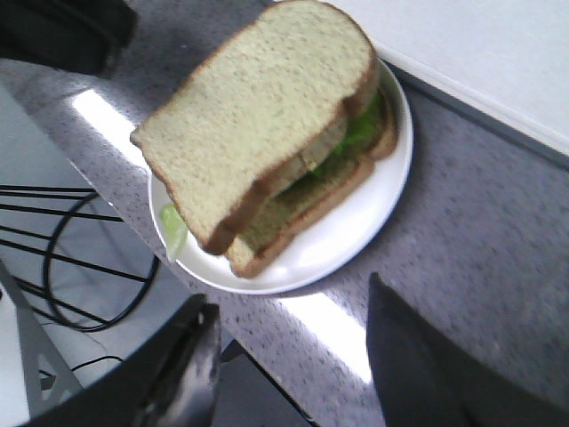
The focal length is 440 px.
Does the end effector need a leftward or rightward shift to align with the plate at <321, 249>? Use a full sentence.

Relative to the end effector, the plate at <321, 249> falls on the right.

tcp to the plate at <321, 249> along the approach axis, how far
Use a full sentence.

The fingertips would draw even with the plate at <321, 249> after a forward move of 14.0 centimeters.

